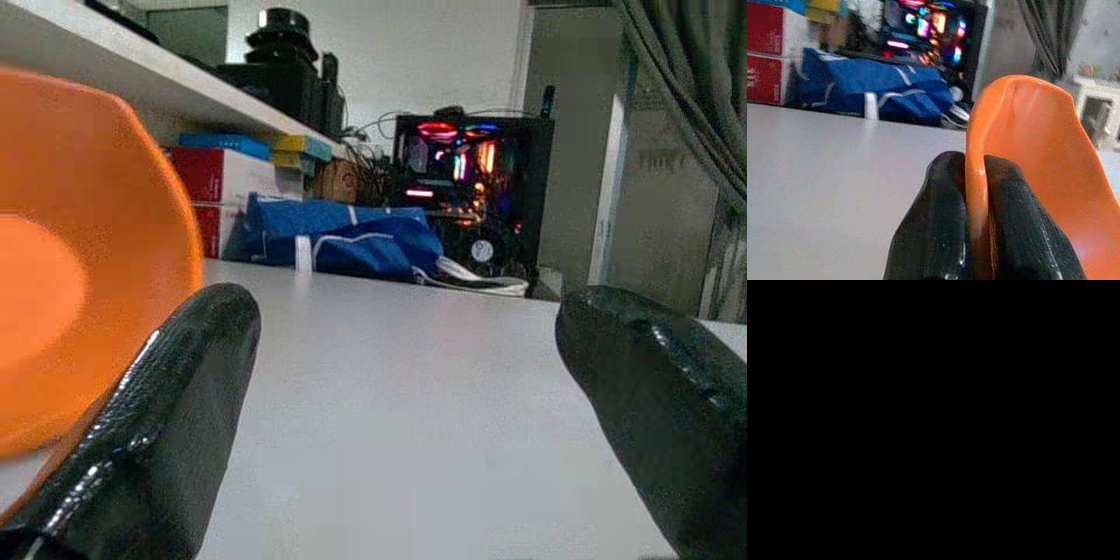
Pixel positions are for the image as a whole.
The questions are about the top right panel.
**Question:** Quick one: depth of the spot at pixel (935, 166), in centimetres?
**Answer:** 8.2 centimetres

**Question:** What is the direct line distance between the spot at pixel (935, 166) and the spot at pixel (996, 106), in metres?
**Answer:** 0.033 metres

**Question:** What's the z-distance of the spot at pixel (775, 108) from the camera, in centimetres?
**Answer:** 64.8 centimetres

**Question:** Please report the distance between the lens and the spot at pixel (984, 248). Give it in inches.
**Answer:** 2.6 inches

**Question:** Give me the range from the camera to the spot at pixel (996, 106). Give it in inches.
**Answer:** 4.0 inches

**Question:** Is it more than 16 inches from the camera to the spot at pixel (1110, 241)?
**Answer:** no

